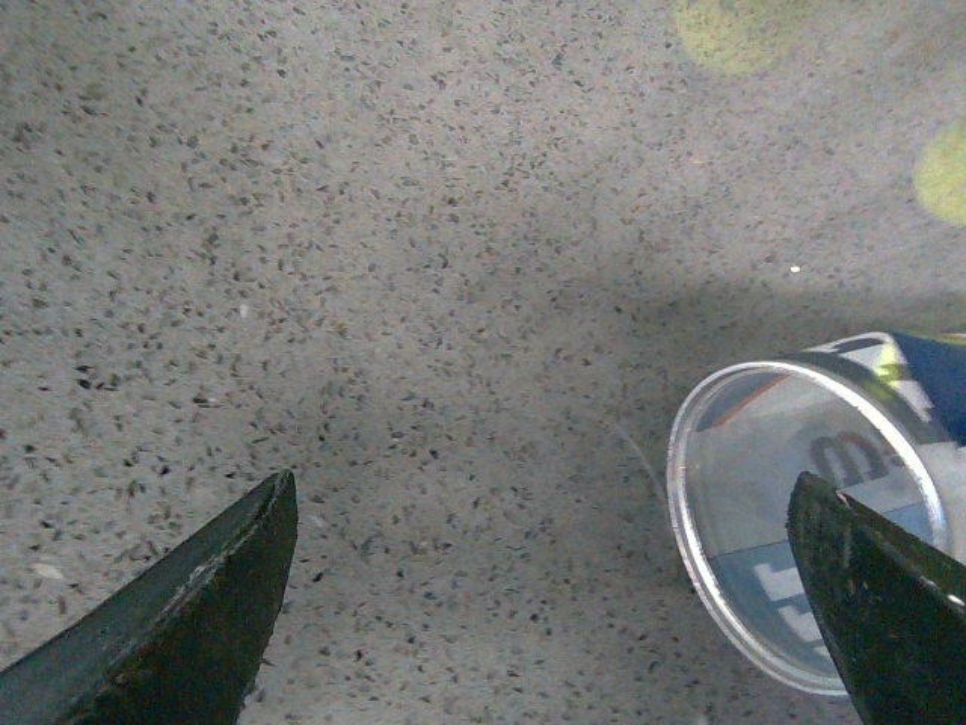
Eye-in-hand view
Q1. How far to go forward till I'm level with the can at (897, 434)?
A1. About 0.021 m

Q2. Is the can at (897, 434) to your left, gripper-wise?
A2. No

